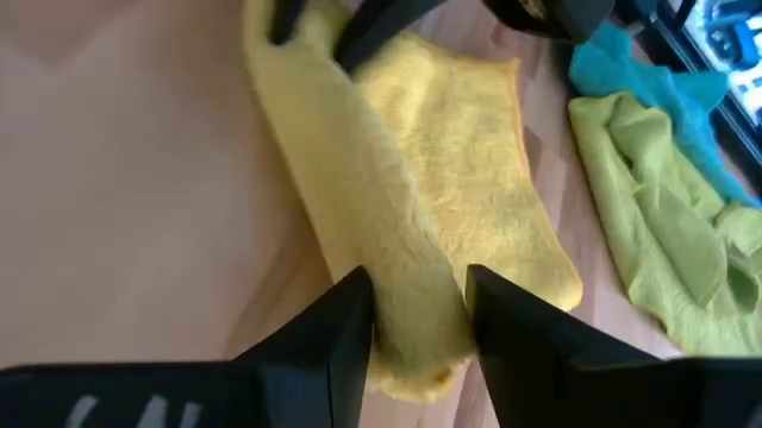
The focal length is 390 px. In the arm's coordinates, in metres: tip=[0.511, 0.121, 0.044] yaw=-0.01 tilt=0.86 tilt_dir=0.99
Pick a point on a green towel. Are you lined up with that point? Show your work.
Green towel: at (684, 238)
Where the gripper would land, going straight down: (423, 280)
Error right in the image: about 0.243 m
Error up in the image: about 0.053 m
Image right, in the arm's axes = (cos(yaw), sin(yaw)) = (cos(-0.01), sin(-0.01)) = (1.000, -0.010)
Image up, in the arm's axes = (-sin(yaw), cos(yaw)) = (0.010, 1.000)
Move = error right * image right + error up * image up = 0.243 * (1.000, -0.010) + 0.053 * (0.010, 1.000) = (0.244, 0.051) m
Target = tip + move = (0.511, 0.121) + (0.244, 0.051) = (0.755, 0.172) m
Length of the move = sqrt(0.244^2 + 0.051^2) = 0.249 m
Lined up (within 0.02 m)? 0.249 >= 0.02, so no
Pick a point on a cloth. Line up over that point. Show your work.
Cloth: at (607, 71)
Where the gripper would land, going straight down: (423, 280)
Error right in the image: about 0.167 m
Error up in the image: about 0.155 m
Image right, in the arm's axes = (cos(yaw), sin(yaw)) = (cos(-0.01), sin(-0.01)) = (1.000, -0.010)
Image up, in the arm's axes = (-sin(yaw), cos(yaw)) = (0.010, 1.000)
Move = error right * image right + error up * image up = 0.167 * (1.000, -0.010) + 0.155 * (0.010, 1.000) = (0.169, 0.153) m
Target = tip + move = (0.511, 0.121) + (0.169, 0.153) = (0.680, 0.274) m
Length of the move = sqrt(0.169^2 + 0.153^2) = 0.228 m
Lined up before moving (within 0.02 m)? 0.228 >= 0.02, so no
